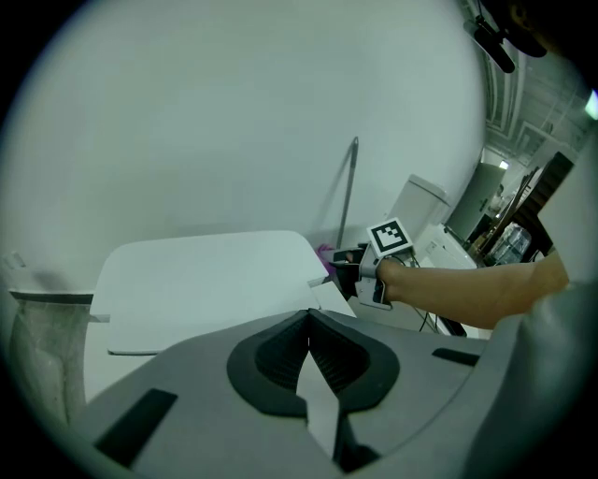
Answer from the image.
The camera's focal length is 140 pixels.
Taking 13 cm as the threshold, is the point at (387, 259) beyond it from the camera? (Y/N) Y
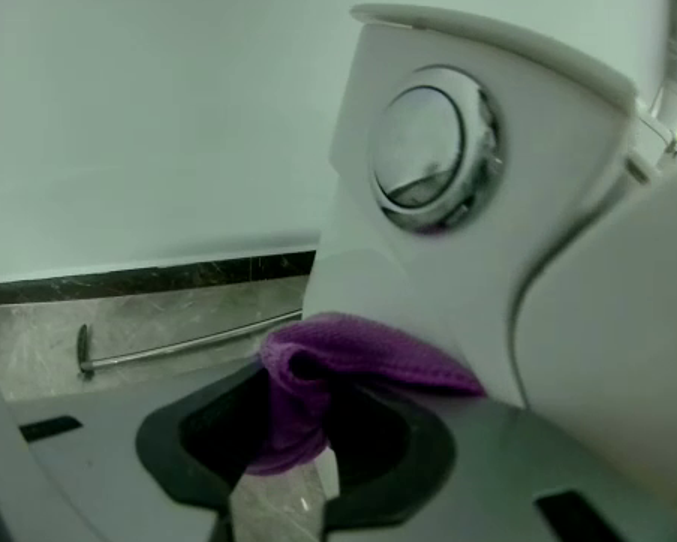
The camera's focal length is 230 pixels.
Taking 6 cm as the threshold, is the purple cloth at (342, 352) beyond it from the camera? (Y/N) Y
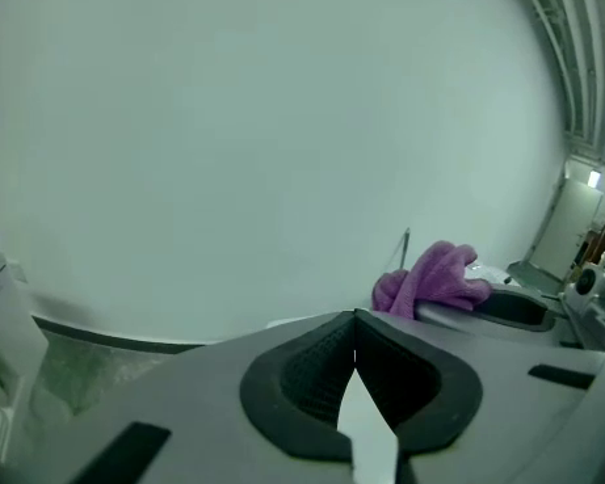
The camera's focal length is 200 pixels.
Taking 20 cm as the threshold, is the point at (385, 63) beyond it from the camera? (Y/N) Y
